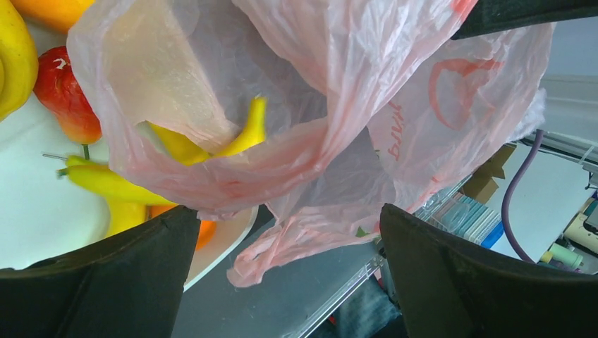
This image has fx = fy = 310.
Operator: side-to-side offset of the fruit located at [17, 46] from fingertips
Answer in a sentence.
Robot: The lateral offset of the fruit located at [17, 46] from the gripper fingertips is 16.3 cm to the left.
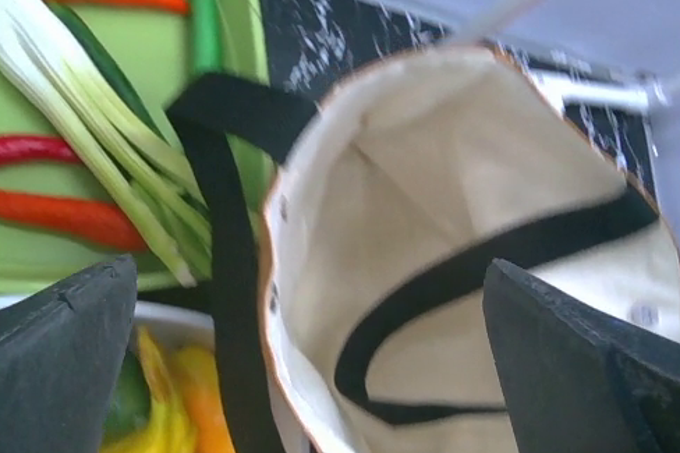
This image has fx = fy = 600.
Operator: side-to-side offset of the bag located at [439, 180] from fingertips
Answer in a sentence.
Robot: The lateral offset of the bag located at [439, 180] from the gripper fingertips is 7.9 cm to the right.
